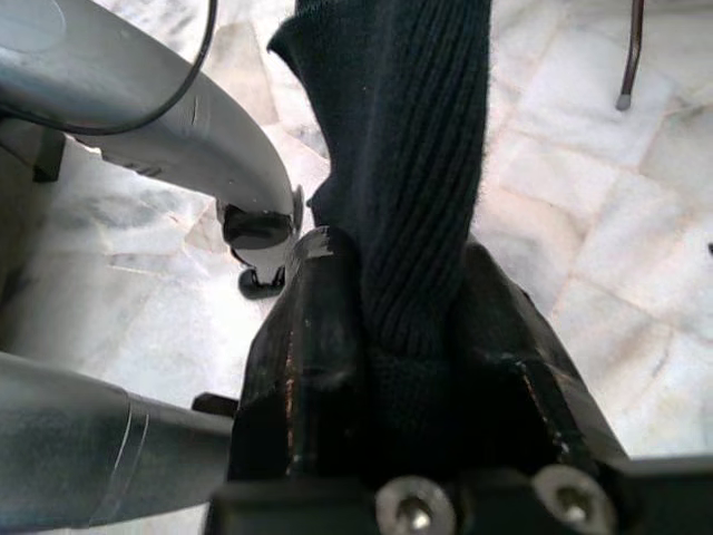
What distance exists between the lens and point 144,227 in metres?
0.945

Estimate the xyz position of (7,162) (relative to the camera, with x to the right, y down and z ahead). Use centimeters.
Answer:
(-70.0, -19.4, 88.8)

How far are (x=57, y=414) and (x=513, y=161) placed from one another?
876 millimetres

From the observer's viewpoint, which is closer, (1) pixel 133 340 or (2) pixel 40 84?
(2) pixel 40 84

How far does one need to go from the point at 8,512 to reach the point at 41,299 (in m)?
0.811

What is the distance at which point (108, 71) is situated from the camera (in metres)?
0.285

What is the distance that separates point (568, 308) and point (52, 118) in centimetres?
79.2

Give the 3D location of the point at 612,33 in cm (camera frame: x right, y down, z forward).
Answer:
(57.1, -50.8, 100.5)

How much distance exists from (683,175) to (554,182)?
0.244 m

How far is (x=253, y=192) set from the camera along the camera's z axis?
429 mm

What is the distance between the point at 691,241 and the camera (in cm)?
82.1

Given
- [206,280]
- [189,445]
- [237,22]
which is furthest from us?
[237,22]

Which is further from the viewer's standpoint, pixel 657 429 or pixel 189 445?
pixel 657 429

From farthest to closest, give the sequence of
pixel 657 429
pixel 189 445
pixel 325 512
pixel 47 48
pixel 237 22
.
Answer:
1. pixel 237 22
2. pixel 657 429
3. pixel 189 445
4. pixel 47 48
5. pixel 325 512

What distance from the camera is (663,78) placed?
94.7 cm

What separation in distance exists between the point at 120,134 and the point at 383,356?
31.4 cm

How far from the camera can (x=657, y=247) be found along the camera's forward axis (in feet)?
2.699

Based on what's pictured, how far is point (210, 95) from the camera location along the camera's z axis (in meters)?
0.347

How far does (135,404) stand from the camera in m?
0.307

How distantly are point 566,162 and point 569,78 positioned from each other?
213 mm

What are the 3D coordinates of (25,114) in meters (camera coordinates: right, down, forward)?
(-0.211, -0.092, 0.281)

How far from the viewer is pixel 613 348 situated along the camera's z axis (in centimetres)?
76.9

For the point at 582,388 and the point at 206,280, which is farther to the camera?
the point at 206,280
